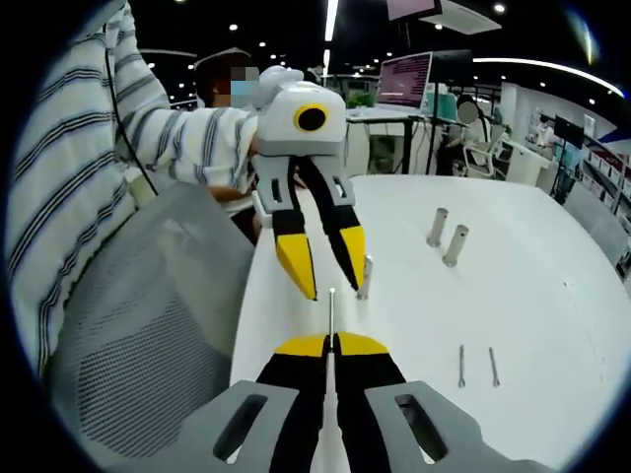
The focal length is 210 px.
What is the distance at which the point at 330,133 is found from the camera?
6.35 inches

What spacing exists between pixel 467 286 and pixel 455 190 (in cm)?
35.4

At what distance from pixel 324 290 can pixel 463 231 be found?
207mm

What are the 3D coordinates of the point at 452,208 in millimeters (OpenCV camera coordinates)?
(290, -75, 413)

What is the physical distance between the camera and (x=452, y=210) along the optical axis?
0.41 metres

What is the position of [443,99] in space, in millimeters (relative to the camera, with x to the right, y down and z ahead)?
(1022, -1232, 1286)

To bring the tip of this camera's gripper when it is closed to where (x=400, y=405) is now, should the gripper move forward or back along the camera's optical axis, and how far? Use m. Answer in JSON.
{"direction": "back", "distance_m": 0.077}

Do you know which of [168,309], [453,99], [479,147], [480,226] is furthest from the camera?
[479,147]

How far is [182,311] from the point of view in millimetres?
183

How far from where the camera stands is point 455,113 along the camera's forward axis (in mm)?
1283

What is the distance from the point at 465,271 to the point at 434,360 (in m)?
0.16

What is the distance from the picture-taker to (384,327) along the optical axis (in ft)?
0.71

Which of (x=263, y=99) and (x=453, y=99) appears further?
(x=453, y=99)

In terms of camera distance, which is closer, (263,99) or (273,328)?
(263,99)

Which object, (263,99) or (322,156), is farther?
(322,156)

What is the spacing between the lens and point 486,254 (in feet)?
0.95

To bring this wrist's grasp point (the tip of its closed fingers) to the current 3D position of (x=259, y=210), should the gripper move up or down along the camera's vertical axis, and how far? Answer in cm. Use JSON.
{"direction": "up", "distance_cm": 8.5}

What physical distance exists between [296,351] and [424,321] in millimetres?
190

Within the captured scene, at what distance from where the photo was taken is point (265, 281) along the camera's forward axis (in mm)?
278

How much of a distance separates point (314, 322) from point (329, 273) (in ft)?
0.26

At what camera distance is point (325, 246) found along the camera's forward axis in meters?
0.33

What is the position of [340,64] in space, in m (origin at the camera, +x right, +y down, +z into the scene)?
(0.385, -4.434, 3.853)

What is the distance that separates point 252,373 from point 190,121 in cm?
32.4

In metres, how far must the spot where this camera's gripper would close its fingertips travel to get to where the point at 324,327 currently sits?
0.10

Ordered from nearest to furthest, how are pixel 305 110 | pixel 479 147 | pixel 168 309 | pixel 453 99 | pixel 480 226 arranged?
pixel 305 110
pixel 168 309
pixel 480 226
pixel 453 99
pixel 479 147

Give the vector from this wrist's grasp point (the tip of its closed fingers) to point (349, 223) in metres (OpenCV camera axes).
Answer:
(0.015, -0.076, 0.038)

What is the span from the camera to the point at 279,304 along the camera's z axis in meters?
0.25
